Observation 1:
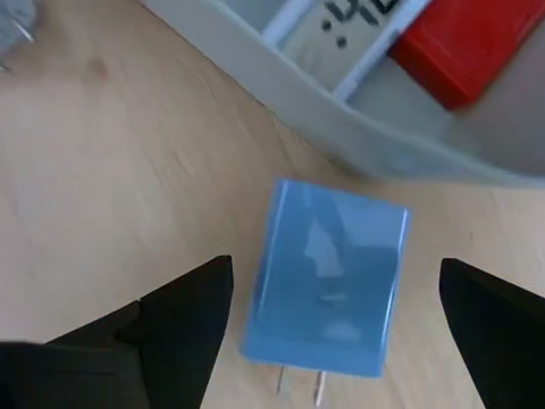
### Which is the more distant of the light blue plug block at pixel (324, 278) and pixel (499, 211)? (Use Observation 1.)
pixel (499, 211)

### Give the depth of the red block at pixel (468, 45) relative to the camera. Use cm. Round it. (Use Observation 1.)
13 centimeters

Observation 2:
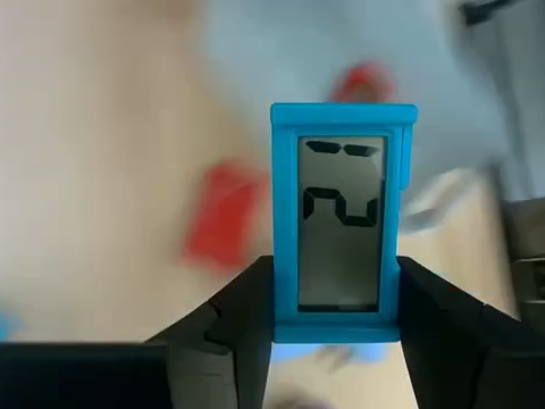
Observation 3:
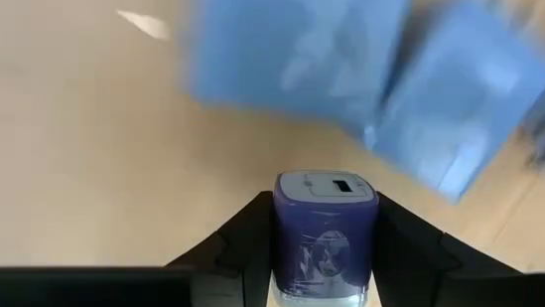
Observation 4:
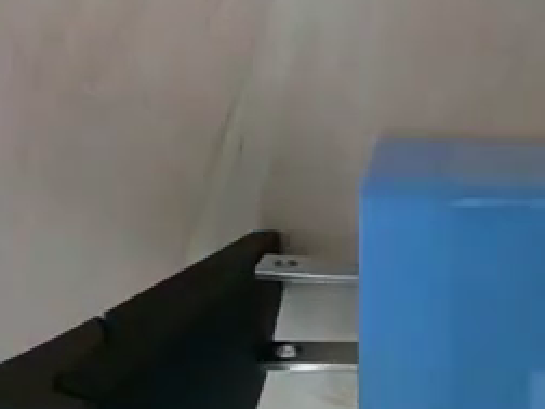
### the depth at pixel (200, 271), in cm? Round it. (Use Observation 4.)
9 centimeters

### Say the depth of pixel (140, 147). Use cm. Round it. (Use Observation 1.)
14 centimeters

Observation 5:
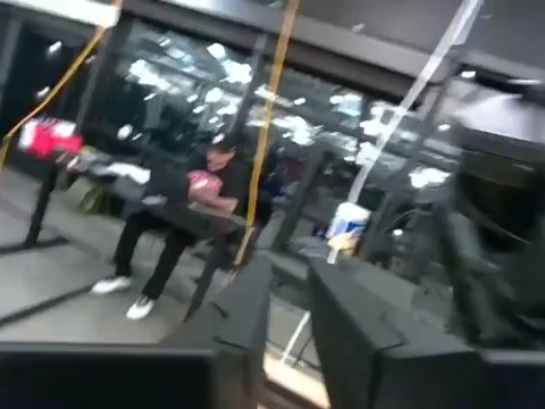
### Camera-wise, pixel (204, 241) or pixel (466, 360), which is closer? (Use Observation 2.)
pixel (466, 360)

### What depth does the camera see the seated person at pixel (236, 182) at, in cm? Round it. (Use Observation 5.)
276 centimeters

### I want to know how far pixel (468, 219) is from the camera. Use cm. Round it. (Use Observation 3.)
15 centimeters

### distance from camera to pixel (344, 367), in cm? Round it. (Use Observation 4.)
9 centimeters

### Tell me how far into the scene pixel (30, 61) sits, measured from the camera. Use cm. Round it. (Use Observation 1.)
14 centimeters

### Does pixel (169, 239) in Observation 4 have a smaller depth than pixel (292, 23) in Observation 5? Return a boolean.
true

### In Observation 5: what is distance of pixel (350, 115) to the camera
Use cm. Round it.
337 centimeters

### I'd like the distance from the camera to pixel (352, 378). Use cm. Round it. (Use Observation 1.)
14 centimeters

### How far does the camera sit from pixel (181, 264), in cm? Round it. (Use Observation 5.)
317 centimeters

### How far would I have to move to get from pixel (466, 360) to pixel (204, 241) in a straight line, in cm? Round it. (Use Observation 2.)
19 centimeters

